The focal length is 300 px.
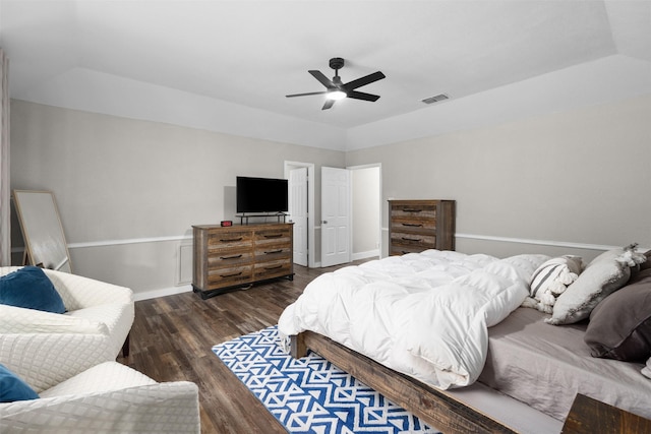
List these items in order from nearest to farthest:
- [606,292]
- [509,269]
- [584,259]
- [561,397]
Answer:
[561,397] < [606,292] < [509,269] < [584,259]

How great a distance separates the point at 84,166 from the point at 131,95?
103 centimetres

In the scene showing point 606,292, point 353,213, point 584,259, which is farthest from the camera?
point 353,213

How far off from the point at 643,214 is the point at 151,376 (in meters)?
4.72

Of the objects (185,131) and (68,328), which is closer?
(68,328)

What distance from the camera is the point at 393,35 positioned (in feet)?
8.83

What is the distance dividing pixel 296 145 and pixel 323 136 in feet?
2.14

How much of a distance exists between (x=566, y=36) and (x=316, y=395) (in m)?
3.63

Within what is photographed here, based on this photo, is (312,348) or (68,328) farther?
(312,348)

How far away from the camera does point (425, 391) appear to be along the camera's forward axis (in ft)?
5.21

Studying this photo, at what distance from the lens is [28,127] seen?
3199 mm

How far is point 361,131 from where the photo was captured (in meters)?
5.81

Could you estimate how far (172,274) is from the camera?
4.18 meters

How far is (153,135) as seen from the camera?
396 cm

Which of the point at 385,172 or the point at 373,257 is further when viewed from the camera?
the point at 373,257

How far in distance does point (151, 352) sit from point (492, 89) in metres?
4.79

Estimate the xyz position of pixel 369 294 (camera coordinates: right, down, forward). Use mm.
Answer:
(296, 516, 2004)

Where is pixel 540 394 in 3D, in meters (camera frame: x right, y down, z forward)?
(0.97, 0.80, 1.36)

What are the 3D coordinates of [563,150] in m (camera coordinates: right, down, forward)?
(2.79, -0.78, 3.53)

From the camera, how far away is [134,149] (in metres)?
3.83

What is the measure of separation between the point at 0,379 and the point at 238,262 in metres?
3.39

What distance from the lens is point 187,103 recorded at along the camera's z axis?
414 cm

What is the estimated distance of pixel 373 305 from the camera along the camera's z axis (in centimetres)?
191
